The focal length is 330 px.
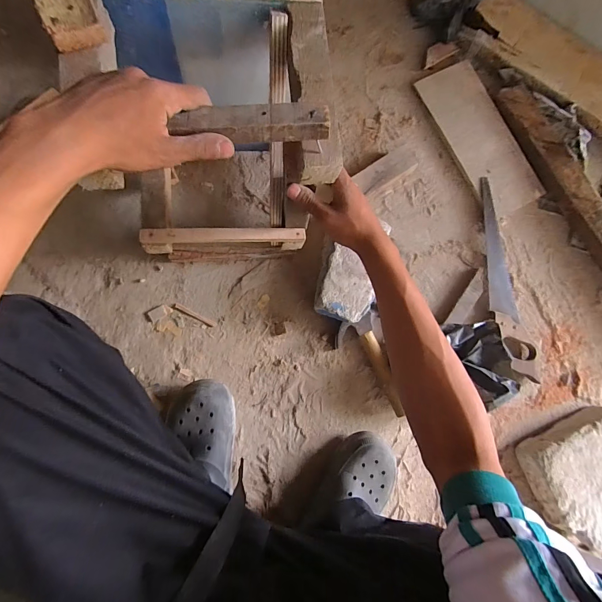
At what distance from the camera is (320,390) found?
64.2cm

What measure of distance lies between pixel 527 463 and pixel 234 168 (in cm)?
81.4

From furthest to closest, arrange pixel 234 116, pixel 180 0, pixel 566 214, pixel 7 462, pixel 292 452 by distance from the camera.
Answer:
1. pixel 566 214
2. pixel 292 452
3. pixel 180 0
4. pixel 234 116
5. pixel 7 462

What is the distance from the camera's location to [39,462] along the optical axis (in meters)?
0.25

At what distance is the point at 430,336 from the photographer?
0.36 metres

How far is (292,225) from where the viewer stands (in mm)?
574

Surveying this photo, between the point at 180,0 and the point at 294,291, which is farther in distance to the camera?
the point at 294,291

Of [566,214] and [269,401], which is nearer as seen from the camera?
[269,401]

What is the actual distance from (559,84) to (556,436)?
2.366 feet

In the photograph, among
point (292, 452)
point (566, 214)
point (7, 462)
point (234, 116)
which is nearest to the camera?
point (7, 462)

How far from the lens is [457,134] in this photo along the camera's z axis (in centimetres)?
72.4

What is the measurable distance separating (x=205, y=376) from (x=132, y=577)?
34.4 cm

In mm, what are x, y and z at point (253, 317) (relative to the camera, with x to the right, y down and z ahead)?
(-92, 31, 648)

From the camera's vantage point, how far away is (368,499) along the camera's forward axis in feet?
1.85

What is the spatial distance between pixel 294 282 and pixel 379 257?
29.0cm

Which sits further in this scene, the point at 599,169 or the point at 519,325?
the point at 599,169

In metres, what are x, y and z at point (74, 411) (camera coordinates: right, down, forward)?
(-0.184, 0.090, 0.271)

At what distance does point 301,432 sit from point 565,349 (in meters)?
0.58

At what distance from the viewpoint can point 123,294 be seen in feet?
2.08

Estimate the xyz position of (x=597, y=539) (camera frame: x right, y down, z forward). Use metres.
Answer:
(0.527, 0.423, 0.591)

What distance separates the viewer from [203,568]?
0.31 m

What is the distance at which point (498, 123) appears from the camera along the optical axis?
2.390ft

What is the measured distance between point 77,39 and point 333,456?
0.67m
